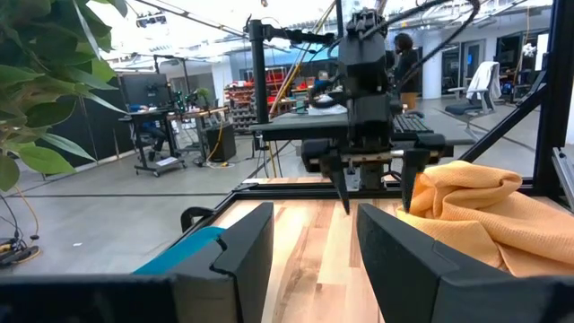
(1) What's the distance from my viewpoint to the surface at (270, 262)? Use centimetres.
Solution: 9.5
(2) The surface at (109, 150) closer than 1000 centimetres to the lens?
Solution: Yes.
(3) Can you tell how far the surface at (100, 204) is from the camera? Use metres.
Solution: 3.441
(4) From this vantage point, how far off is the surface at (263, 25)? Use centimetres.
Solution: 103.2
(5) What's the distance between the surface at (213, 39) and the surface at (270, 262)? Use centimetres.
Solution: 535.7
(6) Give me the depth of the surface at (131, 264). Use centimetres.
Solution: 212.9
